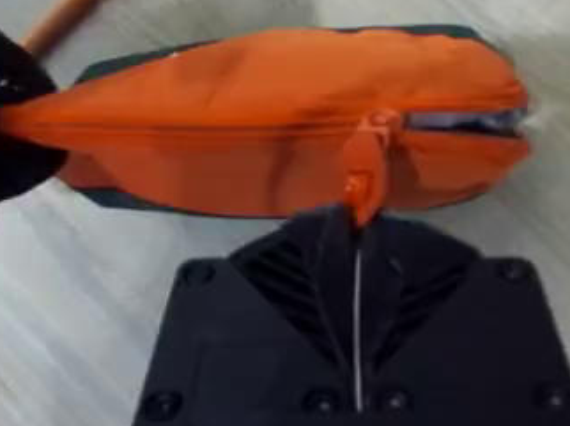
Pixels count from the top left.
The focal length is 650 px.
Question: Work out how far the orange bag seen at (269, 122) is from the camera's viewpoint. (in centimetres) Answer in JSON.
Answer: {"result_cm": 23.4}

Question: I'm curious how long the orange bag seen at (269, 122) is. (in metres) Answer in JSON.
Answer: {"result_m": 0.195}

